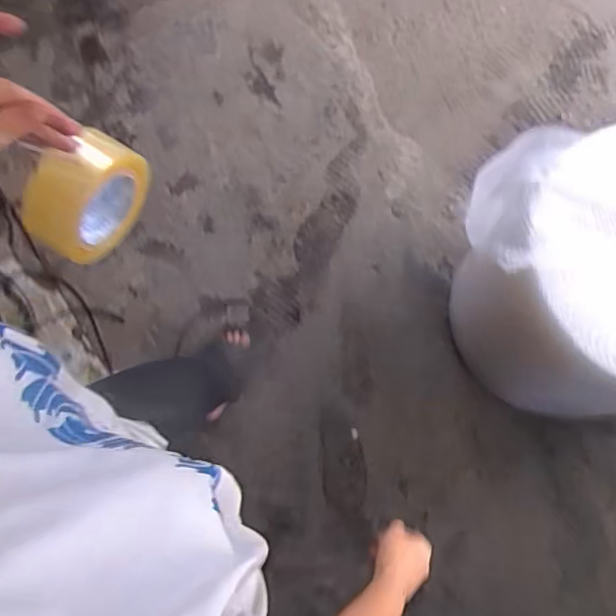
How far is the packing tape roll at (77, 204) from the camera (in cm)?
53.5
